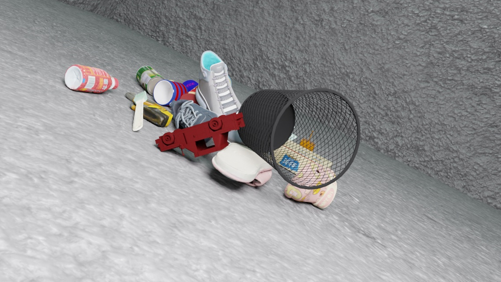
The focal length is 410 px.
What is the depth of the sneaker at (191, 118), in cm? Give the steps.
Edges: (170, 103), (213, 144)
True size across the line of sight ≈ 14.1 cm
Size in the image = sqrt((213 - 170)^2 + (144 - 103)^2) = 59 px
Depth = focal length * true size / size in the image = 410 * 14.1 / 59 = 98.0 cm
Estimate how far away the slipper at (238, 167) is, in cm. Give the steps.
Edges: (218, 151), (266, 182)
True size across the line of sight ≈ 11.8 cm
Size in the image = sqrt((266 - 218)^2 + (182 - 151)^2) = 57 px
Depth = focal length * true size / size in the image = 410 * 11.8 / 57 = 84.9 cm
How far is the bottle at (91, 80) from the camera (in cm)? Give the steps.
Edges: (64, 76), (118, 83)
True size across the line of sight ≈ 13.2 cm
Size in the image = sqrt((118 - 64)^2 + (83 - 76)^2) = 54 px
Depth = focal length * true size / size in the image = 410 * 13.2 / 54 = 100.2 cm
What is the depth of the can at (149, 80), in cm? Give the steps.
Edges: (142, 66), (152, 95)
True size across the line of sight ≈ 9.7 cm
Size in the image = sqrt((152 - 142)^2 + (95 - 66)^2) = 31 px
Depth = focal length * true size / size in the image = 410 * 9.7 / 31 = 128.3 cm
